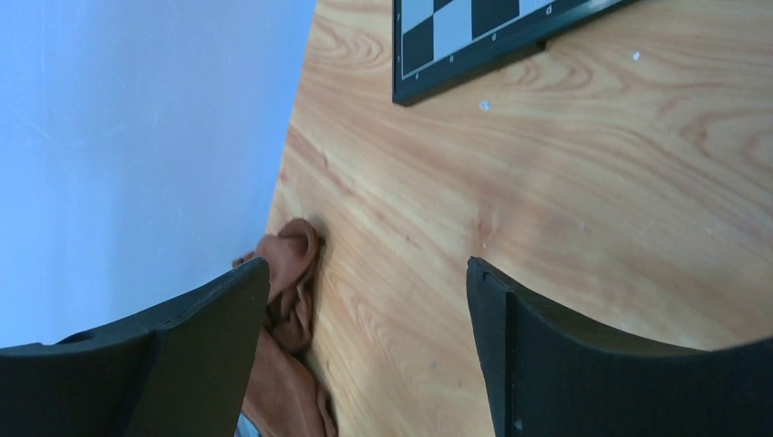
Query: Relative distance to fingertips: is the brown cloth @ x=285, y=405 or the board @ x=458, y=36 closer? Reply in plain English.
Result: For the brown cloth versus the board, the item nearer the tool tip is the board.
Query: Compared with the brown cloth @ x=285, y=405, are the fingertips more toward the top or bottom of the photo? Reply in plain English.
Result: The fingertips are nearer the top of the photo than the brown cloth @ x=285, y=405.
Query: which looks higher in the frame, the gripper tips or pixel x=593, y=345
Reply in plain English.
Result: The gripper tips are higher in the frame.
